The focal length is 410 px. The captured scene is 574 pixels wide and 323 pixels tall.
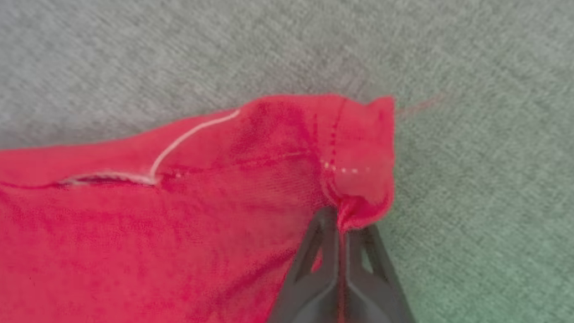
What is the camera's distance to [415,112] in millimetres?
100

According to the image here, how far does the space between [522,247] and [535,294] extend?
13 millimetres

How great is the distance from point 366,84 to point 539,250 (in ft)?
0.199

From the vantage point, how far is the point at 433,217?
0.329 feet

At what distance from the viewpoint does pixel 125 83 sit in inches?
4.24

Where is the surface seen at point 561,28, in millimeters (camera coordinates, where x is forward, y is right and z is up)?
(97, 70, 34)

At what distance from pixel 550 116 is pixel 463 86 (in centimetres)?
2.4

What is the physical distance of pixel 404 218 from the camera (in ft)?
0.330

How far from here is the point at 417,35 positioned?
0.326 ft

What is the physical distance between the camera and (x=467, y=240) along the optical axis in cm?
10.0

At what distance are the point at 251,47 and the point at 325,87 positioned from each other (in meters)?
0.021

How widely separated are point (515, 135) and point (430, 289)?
4.4cm

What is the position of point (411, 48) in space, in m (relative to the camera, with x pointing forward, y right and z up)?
(0.100, 0.031, 0.028)

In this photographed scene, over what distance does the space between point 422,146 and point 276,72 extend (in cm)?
4.1

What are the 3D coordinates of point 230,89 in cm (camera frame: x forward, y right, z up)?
(10.4, -1.4, 1.8)

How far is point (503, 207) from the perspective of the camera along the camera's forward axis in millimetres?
99

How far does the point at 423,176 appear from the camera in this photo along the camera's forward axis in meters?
0.100

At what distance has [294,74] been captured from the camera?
0.102 meters
